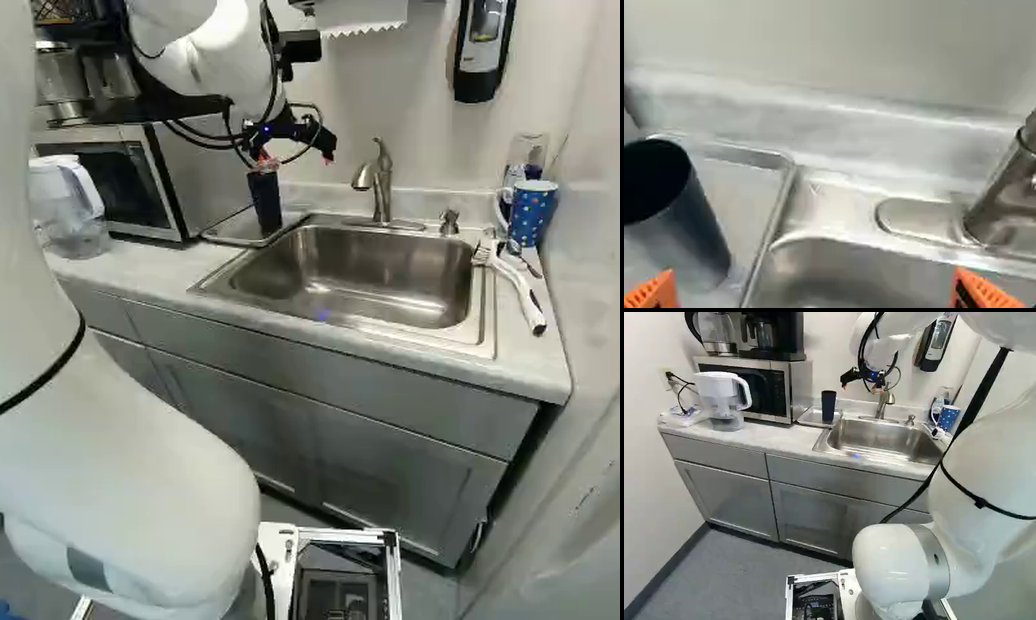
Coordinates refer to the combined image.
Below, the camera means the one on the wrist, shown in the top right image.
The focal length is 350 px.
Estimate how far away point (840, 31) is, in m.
0.378
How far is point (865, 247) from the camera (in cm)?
43.5
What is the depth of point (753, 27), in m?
0.398
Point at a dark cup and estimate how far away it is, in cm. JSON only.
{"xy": [677, 224], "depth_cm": 28.3}
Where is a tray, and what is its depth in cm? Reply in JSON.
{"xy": [746, 192], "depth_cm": 47.3}
